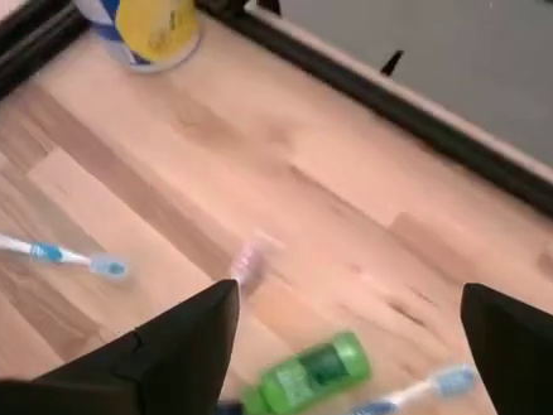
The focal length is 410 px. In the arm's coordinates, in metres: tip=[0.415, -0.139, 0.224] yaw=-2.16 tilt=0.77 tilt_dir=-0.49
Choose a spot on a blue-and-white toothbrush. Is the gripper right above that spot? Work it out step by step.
Blue-and-white toothbrush: pixel (102, 264)
Where the gripper would land: (350, 366)
Error right in the picture ≈ -0.217 m
Error up in the picture ≈ 0.087 m
Picture right, in the arm's axes = (cos(yaw), sin(yaw)) = (cos(-2.16), sin(-2.16)) = (-0.556, -0.831)
Picture up, in the arm's axes = (-sin(yaw), cos(yaw)) = (0.831, -0.556)
Move = error right · picture right + error up · picture up = -0.217 · (-0.556, -0.831) + 0.087 · (0.831, -0.556) = (0.193, 0.132) m
Goal = tip + move = (0.415, -0.139) + (0.193, 0.132) = (0.608, -0.007) m
Distance to move = √(0.193² + 0.132²) = 0.234 m
Lined up (within 0.02 m)? 0.234 ≥ 0.02, so no
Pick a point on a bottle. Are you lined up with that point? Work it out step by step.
Bottle: pixel (330, 366)
Where the gripper would land: (350, 366)
Error right in the picture ≈ -0.015 m
Error up in the picture ≈ -0.001 m
Picture right, in the arm's axes = (cos(yaw), sin(yaw)) = (cos(-2.16), sin(-2.16)) = (-0.556, -0.831)
Picture up, in the arm's axes = (-sin(yaw), cos(yaw)) = (0.831, -0.556)
Move = error right · picture right + error up · picture up = -0.015 · (-0.556, -0.831) + (-0.001) · (0.831, -0.556) = (0.008, 0.013) m
Goal = tip + move = (0.415, -0.139) + (0.008, 0.013) = (0.423, -0.126) m
Distance to move = √(0.008² + 0.013²) = 0.015 m
Lined up (within 0.02 m)? 0.015 < 0.02, so yes
